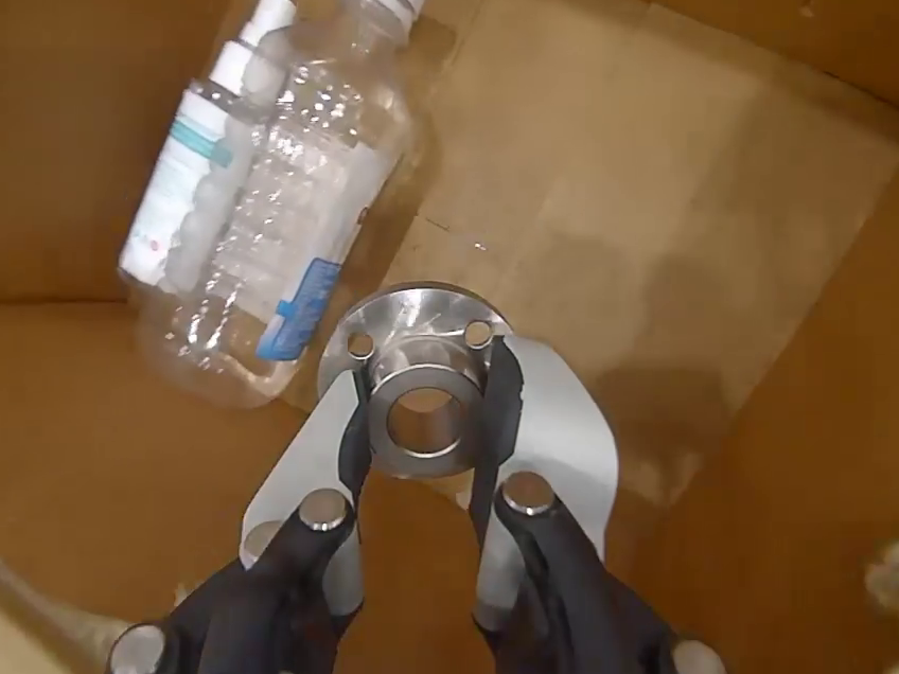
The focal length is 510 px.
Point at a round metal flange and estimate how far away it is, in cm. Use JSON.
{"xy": [428, 361], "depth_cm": 12.2}
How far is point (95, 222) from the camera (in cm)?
23.5
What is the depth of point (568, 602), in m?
0.071
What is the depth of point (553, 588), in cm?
7.3
